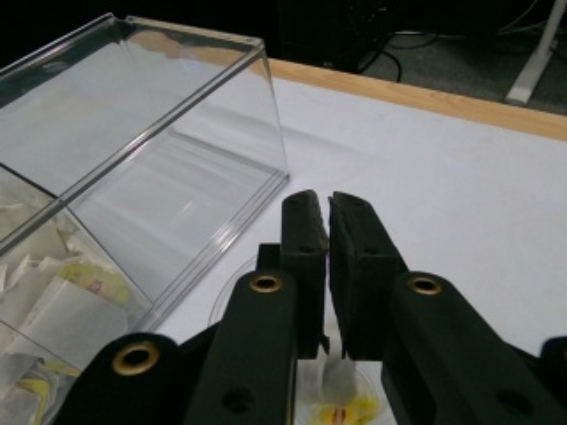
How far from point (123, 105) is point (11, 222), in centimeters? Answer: 17.5 cm
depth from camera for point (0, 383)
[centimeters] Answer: 18.0 cm
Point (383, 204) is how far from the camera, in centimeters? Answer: 27.6 cm
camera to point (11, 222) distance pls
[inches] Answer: 7.4 in
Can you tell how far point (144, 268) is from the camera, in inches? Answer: 8.5 in
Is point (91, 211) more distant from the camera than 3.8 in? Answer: yep
